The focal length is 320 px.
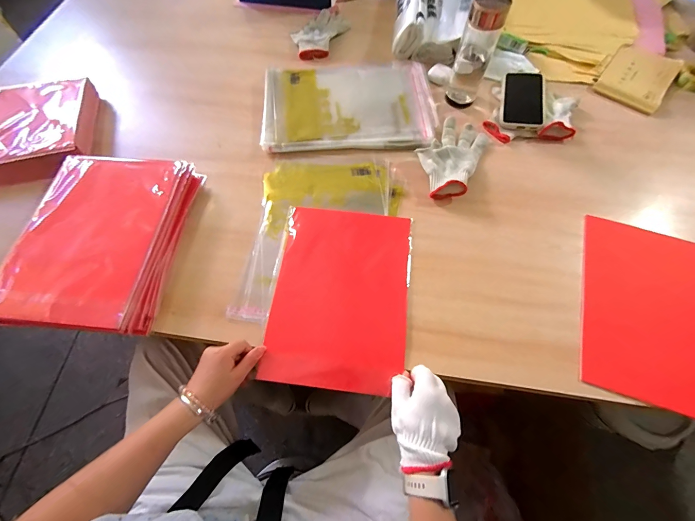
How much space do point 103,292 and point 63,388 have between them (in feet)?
3.46

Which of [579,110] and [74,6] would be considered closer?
[579,110]

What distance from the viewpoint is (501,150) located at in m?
0.63

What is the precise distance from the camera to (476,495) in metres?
0.79

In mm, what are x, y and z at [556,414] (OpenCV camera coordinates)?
(555, 409, 847)

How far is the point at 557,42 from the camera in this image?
0.77 metres

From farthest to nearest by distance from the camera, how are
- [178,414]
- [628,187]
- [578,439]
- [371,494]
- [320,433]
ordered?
[320,433] → [578,439] → [628,187] → [371,494] → [178,414]

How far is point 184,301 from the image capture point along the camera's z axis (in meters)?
0.49

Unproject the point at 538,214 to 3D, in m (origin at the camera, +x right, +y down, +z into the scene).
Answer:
(0.340, -0.082, 0.567)

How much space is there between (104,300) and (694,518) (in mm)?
1744

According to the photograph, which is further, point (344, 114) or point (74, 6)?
point (74, 6)

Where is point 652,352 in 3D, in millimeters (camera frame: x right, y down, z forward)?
(483, 146, 504)

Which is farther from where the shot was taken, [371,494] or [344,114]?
[344,114]

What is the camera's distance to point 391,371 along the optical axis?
452 millimetres

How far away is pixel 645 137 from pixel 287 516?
0.93 m

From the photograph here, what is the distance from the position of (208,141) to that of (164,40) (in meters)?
0.37

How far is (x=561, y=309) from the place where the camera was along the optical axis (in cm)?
48.2

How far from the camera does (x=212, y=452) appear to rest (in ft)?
1.62

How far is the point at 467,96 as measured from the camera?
2.249 feet

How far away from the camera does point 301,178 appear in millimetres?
604

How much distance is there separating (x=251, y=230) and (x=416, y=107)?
42.7 centimetres

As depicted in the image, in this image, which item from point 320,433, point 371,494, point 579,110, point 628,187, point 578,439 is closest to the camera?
point 371,494

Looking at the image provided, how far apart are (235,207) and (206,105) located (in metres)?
0.29
